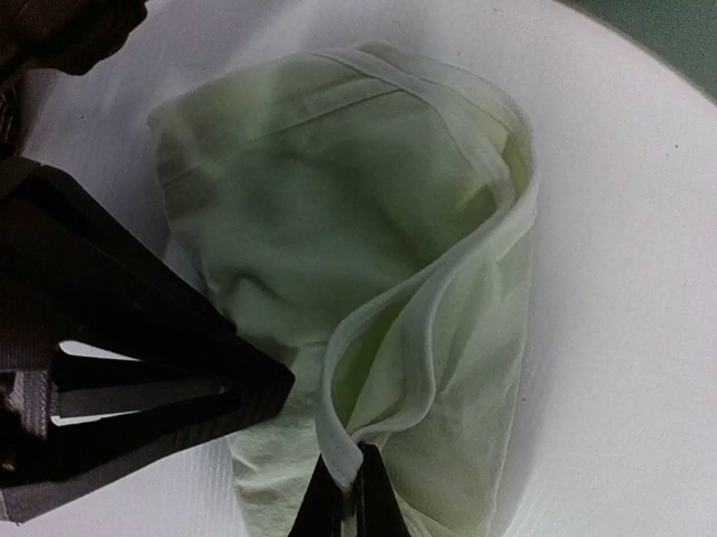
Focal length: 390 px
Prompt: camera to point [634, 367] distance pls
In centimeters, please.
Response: Roughly 10.4 cm.

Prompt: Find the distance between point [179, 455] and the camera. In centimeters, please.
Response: Roughly 11.4 cm.

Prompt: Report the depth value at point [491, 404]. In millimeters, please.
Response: Roughly 96 mm.

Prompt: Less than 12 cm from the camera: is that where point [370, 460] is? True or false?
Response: True.

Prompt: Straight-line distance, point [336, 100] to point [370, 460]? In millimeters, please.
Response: Roughly 95 mm.

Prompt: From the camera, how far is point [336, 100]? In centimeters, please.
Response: Roughly 10.1 cm.

